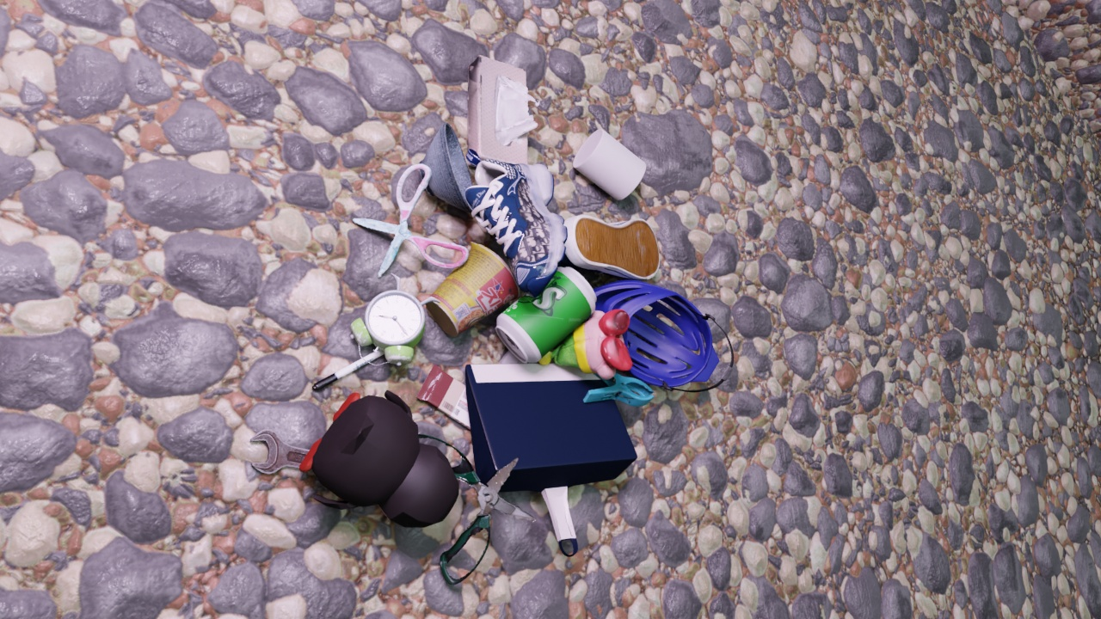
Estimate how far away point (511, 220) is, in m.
1.237
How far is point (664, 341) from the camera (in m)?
1.144
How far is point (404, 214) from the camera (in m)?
1.105
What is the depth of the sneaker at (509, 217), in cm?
112.0
